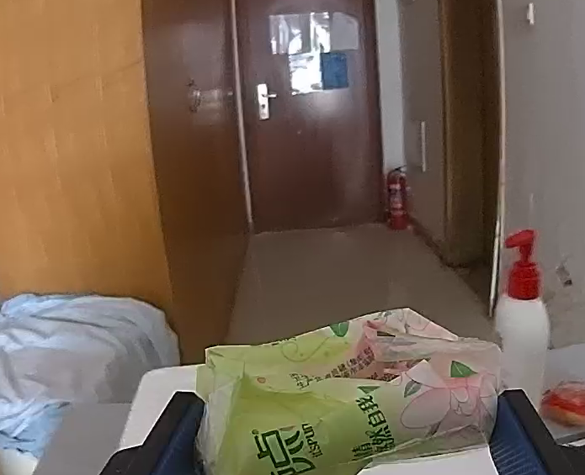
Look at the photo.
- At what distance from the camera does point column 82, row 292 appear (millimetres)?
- Its depth is about 1420 millimetres.
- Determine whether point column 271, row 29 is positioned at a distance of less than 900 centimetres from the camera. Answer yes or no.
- Yes
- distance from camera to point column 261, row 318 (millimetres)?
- Roughly 2475 millimetres.
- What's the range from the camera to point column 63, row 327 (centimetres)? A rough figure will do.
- Approximately 126 centimetres.
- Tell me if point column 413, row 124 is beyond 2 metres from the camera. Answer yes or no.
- Yes
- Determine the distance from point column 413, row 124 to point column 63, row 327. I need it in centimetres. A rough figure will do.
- Somewhere around 275 centimetres.
